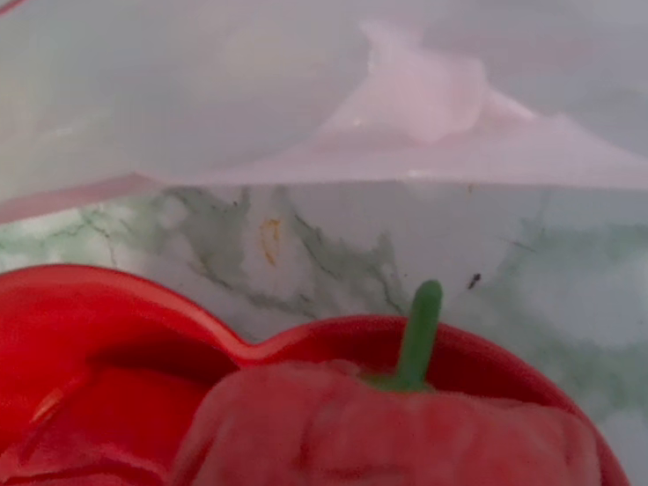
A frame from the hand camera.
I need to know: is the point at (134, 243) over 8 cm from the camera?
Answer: Yes.
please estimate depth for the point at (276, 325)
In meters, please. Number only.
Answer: 0.165
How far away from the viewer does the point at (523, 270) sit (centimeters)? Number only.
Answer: 14.8
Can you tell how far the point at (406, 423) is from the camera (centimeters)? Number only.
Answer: 8.0
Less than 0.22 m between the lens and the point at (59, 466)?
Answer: Yes.
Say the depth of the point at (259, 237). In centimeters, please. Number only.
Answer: 16.3
